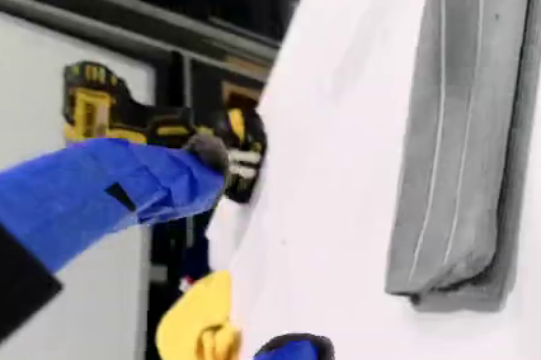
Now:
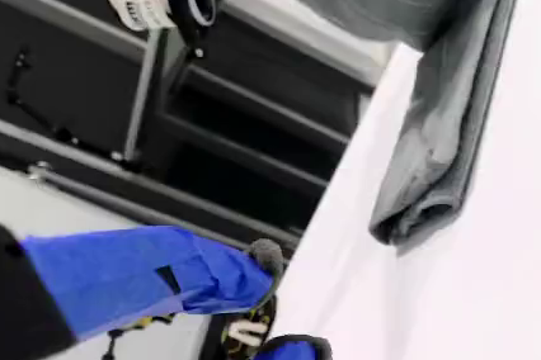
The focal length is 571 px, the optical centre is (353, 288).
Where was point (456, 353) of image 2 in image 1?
out of view
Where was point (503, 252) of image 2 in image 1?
out of view
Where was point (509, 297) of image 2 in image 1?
out of view
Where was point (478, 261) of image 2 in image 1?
out of view
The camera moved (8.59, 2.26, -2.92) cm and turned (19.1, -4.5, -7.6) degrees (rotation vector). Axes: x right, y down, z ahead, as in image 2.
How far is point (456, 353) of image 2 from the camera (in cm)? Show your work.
Match in image 1: out of view, so can't triangulate
Depth by eye: about 29.1 cm
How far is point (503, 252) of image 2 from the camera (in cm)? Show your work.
Match in image 1: out of view, so can't triangulate
Depth by eye: about 28.1 cm
